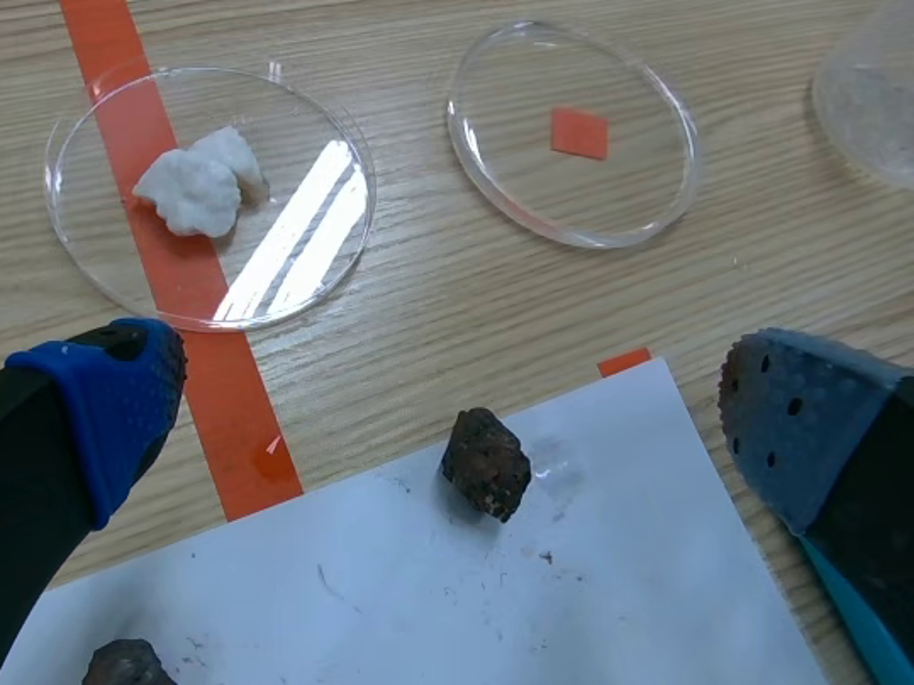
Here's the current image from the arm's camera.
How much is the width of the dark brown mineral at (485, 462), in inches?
The estimated width of the dark brown mineral at (485, 462) is 1.0 in.
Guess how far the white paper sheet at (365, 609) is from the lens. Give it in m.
The white paper sheet at (365, 609) appears at a camera distance of 0.162 m.
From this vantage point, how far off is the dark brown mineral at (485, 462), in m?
The dark brown mineral at (485, 462) has a depth from the camera of 0.166 m.
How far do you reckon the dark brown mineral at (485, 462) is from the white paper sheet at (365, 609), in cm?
The direct distance between the dark brown mineral at (485, 462) and the white paper sheet at (365, 609) works out to 4.6 cm.
